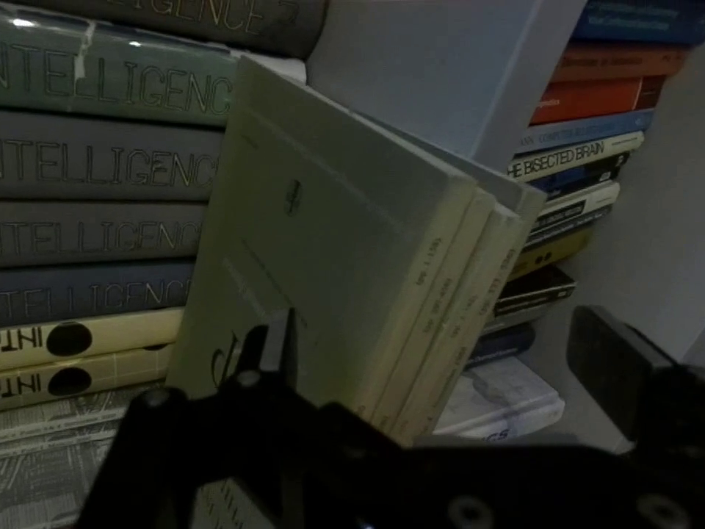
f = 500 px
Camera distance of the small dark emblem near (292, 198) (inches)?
Maybe 8.2 in.
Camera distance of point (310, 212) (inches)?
Maybe 7.7 in.
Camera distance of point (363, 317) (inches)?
Maybe 6.6 in.
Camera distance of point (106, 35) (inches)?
Maybe 8.6 in.
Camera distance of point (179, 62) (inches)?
Maybe 9.3 in.
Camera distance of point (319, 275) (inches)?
Maybe 7.5 in.
